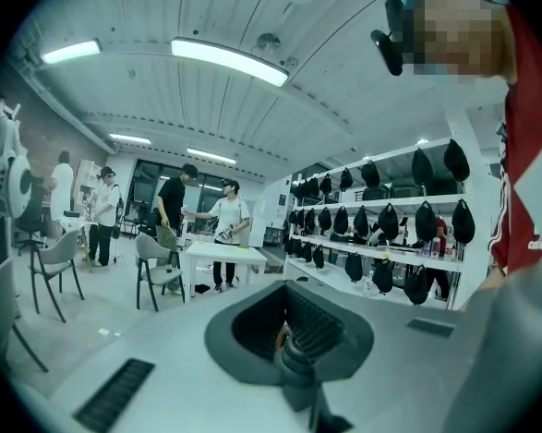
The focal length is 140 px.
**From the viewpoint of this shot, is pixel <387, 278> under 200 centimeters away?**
Yes.

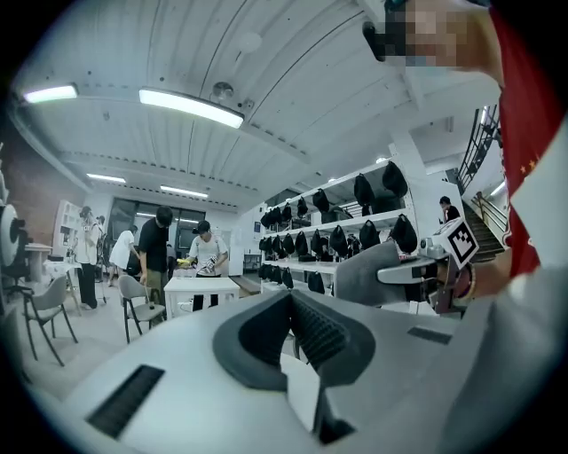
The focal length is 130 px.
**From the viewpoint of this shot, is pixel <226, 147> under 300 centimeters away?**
Yes.

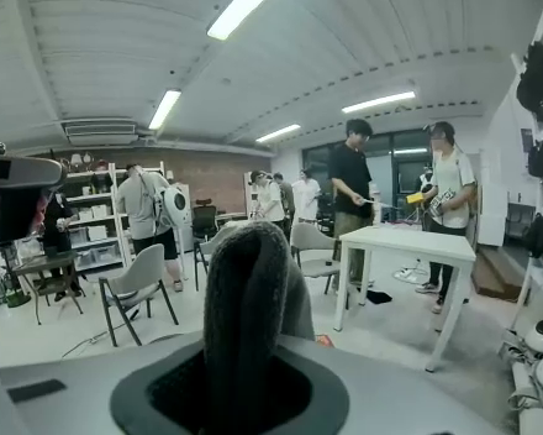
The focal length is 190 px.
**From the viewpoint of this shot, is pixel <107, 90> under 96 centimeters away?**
No.

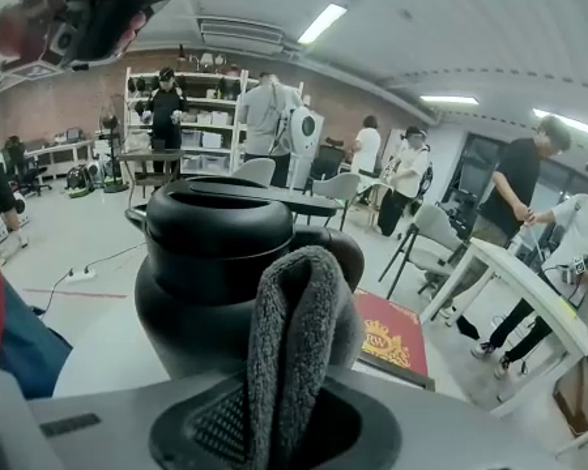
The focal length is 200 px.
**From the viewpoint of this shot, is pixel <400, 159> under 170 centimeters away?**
No.

